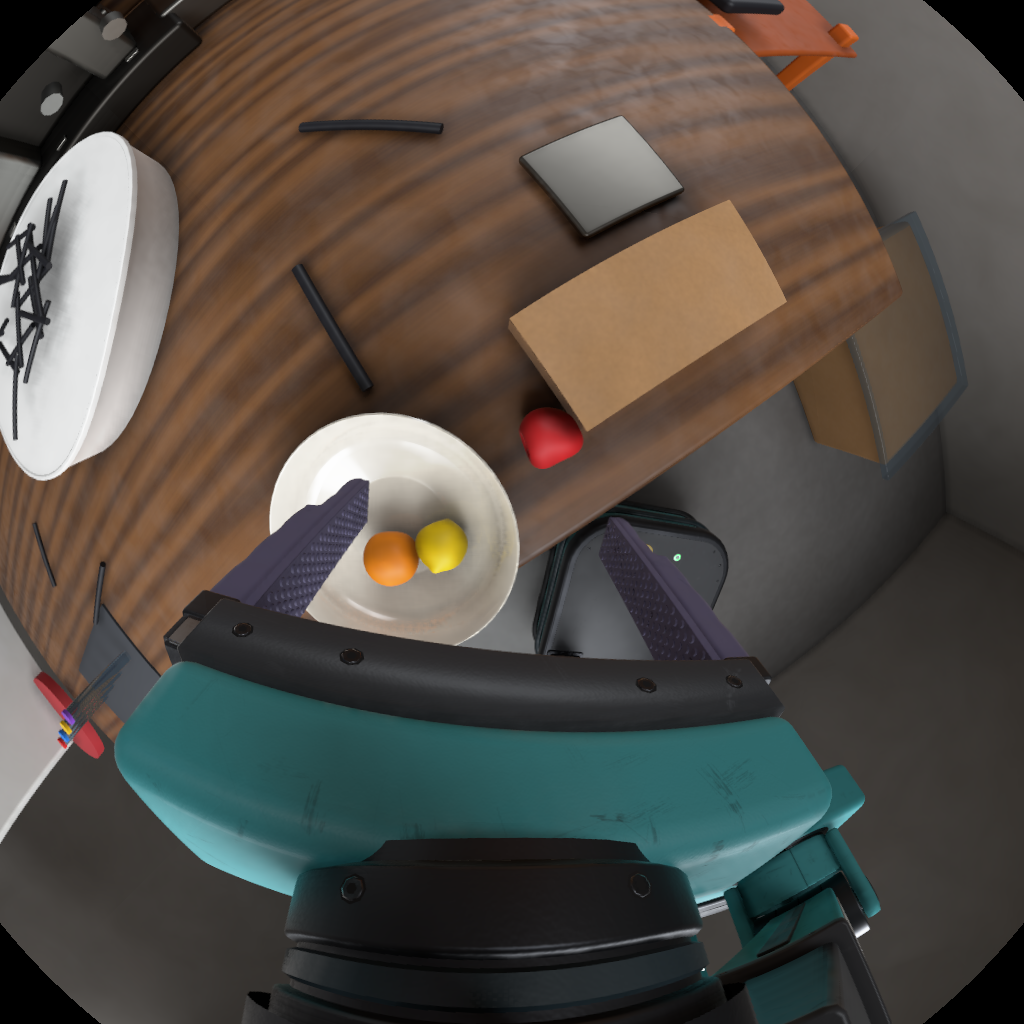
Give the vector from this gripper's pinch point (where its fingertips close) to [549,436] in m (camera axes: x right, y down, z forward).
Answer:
(0.041, -0.061, 0.087)

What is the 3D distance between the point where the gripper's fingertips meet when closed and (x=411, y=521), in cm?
16.6

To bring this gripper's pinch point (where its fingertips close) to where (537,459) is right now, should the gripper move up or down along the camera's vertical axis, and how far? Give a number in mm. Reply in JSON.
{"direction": "up", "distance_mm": 45}

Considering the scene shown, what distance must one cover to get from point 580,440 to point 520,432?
0.049m

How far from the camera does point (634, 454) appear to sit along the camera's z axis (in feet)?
1.136

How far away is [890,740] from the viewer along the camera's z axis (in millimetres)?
835

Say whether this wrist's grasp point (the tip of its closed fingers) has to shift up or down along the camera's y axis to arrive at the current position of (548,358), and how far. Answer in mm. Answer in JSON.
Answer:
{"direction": "up", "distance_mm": 113}

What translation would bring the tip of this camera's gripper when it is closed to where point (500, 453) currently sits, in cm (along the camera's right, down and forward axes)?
(0.3, -5.5, 13.5)

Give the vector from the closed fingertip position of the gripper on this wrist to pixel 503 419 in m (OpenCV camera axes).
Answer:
(0.005, -0.083, 0.126)

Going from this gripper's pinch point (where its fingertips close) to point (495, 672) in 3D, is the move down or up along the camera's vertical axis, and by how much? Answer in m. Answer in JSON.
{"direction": "down", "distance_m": 0.027}

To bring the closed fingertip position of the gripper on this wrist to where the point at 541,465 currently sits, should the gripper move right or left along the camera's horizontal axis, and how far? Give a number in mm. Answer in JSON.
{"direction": "right", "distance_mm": 36}

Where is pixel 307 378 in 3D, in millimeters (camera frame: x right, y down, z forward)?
(-186, -122, 314)

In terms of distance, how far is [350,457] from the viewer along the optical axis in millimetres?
324

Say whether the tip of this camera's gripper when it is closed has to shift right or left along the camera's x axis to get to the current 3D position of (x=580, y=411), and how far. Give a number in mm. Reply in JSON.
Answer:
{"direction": "right", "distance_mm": 63}

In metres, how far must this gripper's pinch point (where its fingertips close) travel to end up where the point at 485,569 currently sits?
0.157

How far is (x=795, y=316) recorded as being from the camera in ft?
0.982

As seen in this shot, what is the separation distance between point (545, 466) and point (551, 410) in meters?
0.045

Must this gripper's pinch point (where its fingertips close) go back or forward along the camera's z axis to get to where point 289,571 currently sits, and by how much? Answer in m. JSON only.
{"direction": "back", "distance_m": 0.099}

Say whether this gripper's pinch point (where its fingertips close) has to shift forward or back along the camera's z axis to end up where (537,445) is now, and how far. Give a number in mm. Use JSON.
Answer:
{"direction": "forward", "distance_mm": 90}
